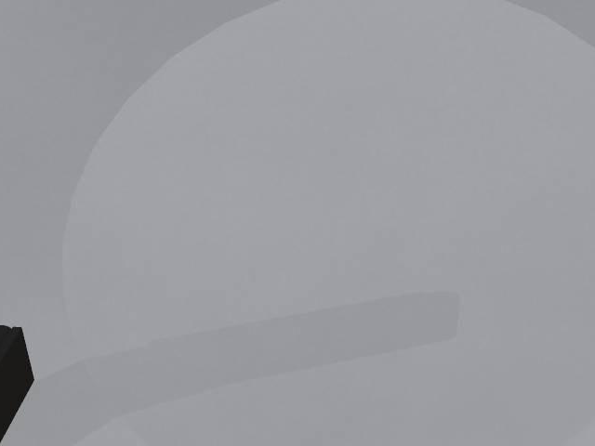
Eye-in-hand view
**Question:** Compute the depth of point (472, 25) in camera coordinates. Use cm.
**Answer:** 9.1 cm.

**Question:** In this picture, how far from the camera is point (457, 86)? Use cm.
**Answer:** 9.5 cm.

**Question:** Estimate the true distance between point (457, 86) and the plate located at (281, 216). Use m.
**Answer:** 0.035 m.

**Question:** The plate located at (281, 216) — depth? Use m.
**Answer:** 0.104 m.

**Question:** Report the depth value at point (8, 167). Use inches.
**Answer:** 3.7 in.

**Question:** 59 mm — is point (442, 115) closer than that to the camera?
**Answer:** No.

